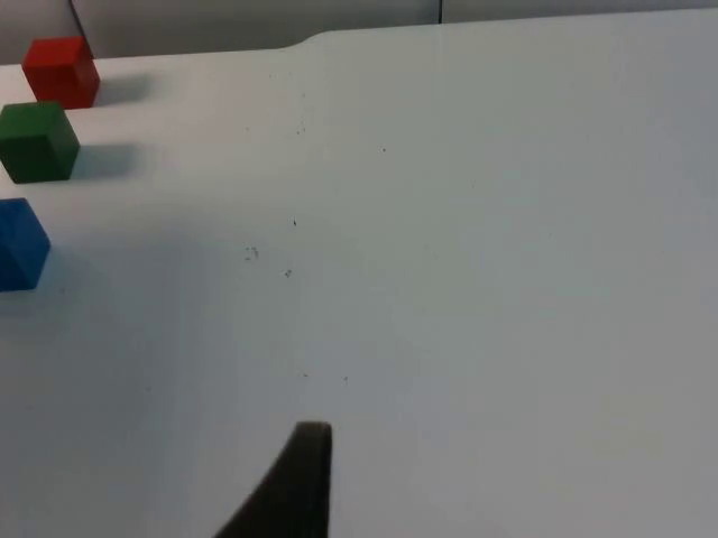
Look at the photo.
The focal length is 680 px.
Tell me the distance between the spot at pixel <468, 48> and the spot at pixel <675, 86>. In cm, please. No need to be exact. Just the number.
20

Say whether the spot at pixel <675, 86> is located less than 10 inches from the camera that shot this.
No.

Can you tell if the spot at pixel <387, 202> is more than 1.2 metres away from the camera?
No.

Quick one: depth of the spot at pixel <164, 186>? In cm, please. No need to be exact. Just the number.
59

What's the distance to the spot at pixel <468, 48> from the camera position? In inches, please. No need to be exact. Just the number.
28

